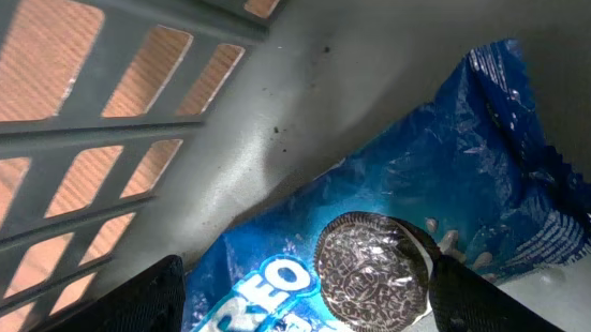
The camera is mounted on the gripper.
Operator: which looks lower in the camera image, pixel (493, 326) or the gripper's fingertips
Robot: In the camera image, pixel (493, 326) appears lower than the gripper's fingertips.
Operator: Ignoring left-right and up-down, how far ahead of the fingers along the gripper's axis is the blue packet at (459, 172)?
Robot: Around 0.7 centimeters forward.
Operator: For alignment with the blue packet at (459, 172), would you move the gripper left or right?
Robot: The blue packet at (459, 172)? right.
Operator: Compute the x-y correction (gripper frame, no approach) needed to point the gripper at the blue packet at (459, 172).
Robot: Go 4.0 centimeters right and 2.9 centimeters up.
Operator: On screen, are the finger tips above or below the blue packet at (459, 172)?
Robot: The finger tips appear below the blue packet at (459, 172) in the shot.
